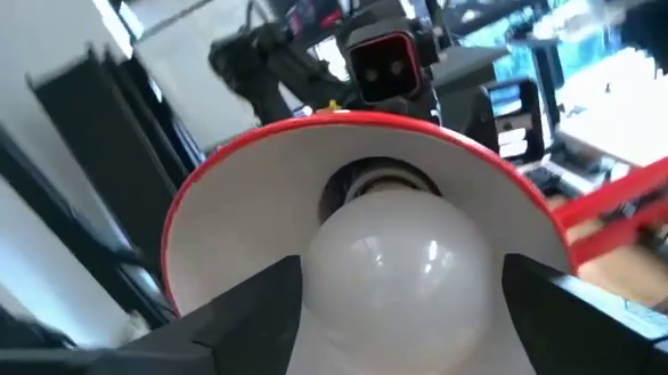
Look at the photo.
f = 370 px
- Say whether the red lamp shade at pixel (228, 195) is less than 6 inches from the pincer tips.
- yep
